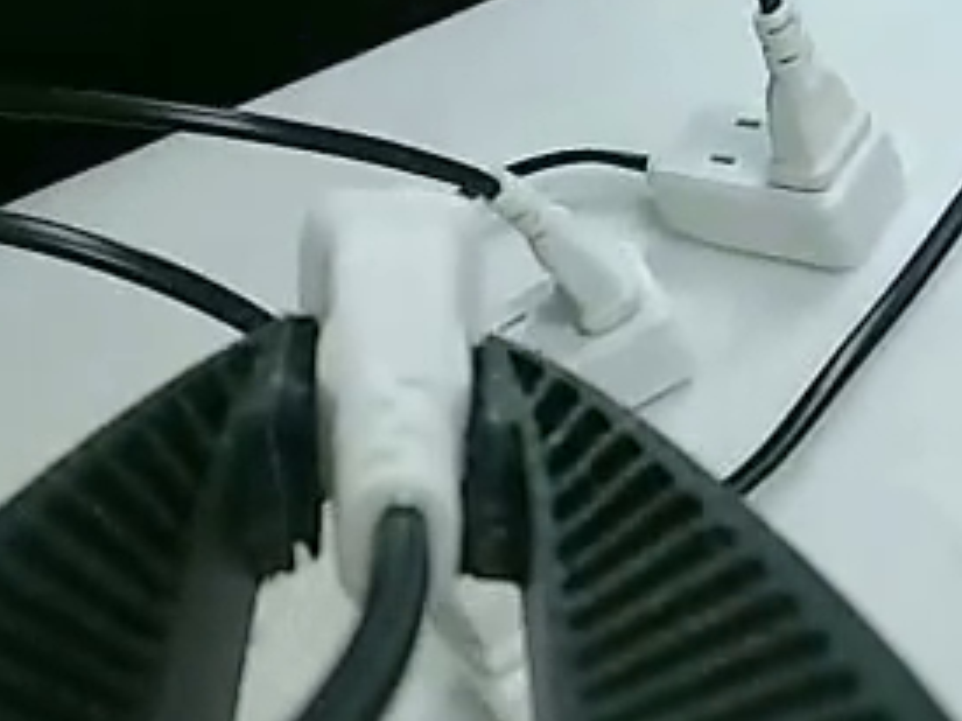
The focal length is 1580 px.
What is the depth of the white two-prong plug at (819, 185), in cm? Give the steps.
Actual span: about 4.5 cm
Edges: (722, 113), (881, 232)
Span in pixels = sqrt((881 - 722)^2 + (232 - 113)^2) = 199 px
Distance from the camera = focal length * actual span / span in pixels = 1580 * 4.5 / 199 = 35.7 cm
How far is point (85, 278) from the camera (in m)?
0.47
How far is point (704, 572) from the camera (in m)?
0.10
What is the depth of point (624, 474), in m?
0.11
